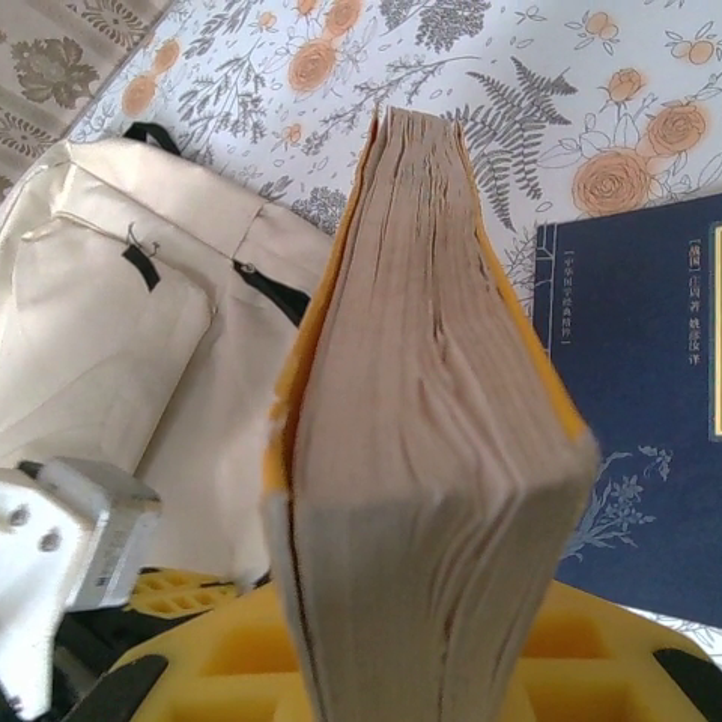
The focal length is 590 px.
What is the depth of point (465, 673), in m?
0.057
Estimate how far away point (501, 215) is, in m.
0.336
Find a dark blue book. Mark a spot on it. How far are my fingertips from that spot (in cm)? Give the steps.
Where the fingertips would meet: at (407, 584), depth ≈ 9.3 cm
Dark blue book: at (685, 316), depth ≈ 26.2 cm
Forward = object depth - fingertip depth = 26.2 - 9.3 = 16.9 cm
Right of the fingertips ≈ 12.6 cm
Down from the fingertips ≈ -5.5 cm
Total distance = √(forward² + right² + down²) = √(16.9² + 12.6² + (-5.5)²) = 21.8 cm
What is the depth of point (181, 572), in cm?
27.9
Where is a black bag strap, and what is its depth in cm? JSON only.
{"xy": [140, 131], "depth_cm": 45.5}
